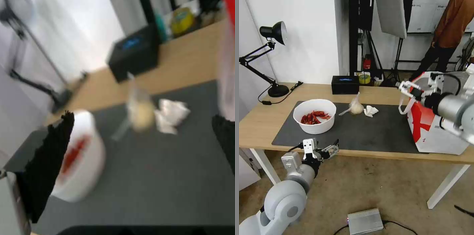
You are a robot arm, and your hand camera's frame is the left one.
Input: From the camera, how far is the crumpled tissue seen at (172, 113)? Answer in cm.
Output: 44.2cm
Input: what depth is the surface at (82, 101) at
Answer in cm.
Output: 85.1cm
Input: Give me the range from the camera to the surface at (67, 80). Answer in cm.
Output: 115.4cm
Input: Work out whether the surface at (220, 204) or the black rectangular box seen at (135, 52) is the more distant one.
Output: The black rectangular box seen at (135, 52)
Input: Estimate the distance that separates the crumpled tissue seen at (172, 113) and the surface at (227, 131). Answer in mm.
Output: 357mm
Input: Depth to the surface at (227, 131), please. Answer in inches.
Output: 3.8in
